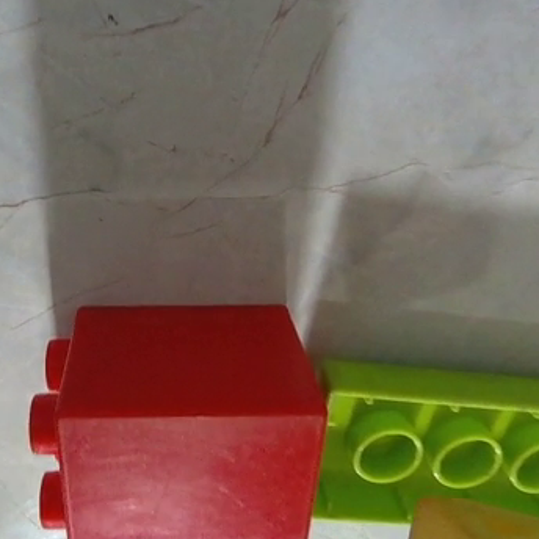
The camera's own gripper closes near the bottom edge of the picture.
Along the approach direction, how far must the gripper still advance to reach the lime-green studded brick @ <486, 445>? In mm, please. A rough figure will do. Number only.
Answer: 25
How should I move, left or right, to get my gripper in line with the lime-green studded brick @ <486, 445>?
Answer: right
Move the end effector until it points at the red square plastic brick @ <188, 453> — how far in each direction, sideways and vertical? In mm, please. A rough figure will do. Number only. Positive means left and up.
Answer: (-1, +14)
